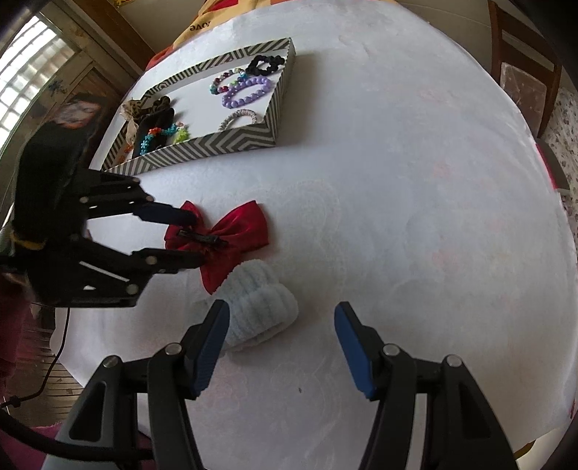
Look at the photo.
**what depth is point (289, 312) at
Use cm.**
Approx. 13.4 cm

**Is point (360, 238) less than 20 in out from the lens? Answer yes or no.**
Yes

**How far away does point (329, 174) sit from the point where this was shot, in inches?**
Approx. 7.5 in

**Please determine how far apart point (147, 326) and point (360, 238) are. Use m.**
Approx. 0.227 m

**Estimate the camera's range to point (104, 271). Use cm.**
Approx. 10.7 cm

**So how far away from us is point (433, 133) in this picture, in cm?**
Approx. 17.8 cm

